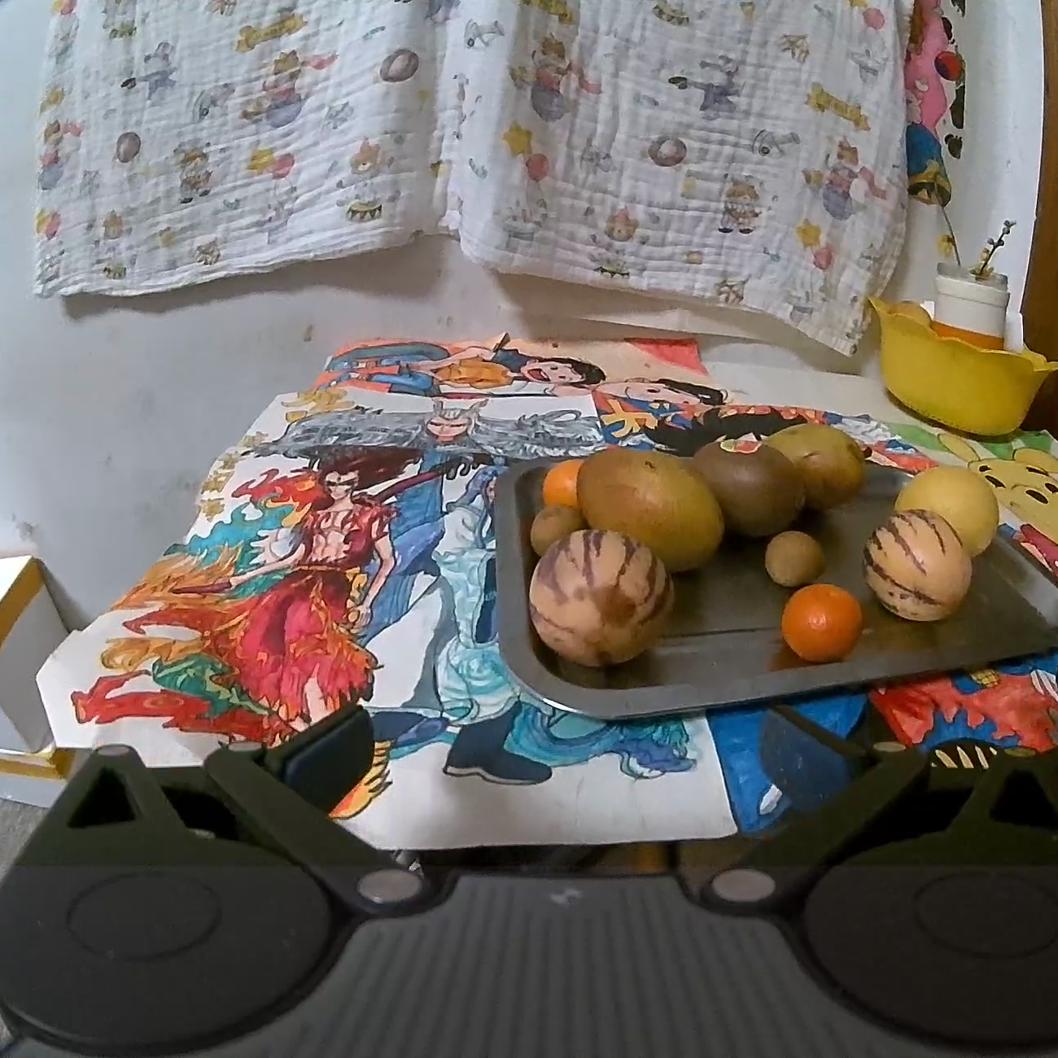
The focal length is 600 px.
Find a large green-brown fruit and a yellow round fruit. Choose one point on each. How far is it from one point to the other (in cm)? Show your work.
Large green-brown fruit: at (649, 497), depth: about 25.5 cm
Yellow round fruit: at (956, 494), depth: about 27.6 cm
Difference in the image plane: about 17.6 cm
Depth difference = 27.6 - 25.5 = 2.1 cm
Total distance = sqrt(difference in the image plane^2 + depth difference^2) = sqrt(17.6^2 + 2.1^2) = 17.7 cm
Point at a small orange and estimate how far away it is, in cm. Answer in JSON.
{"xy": [820, 618], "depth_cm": 21.8}
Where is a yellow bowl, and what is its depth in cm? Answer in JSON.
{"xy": [965, 387], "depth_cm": 45.8}
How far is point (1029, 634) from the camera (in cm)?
22.4
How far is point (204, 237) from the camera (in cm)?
47.0
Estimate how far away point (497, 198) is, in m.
0.443
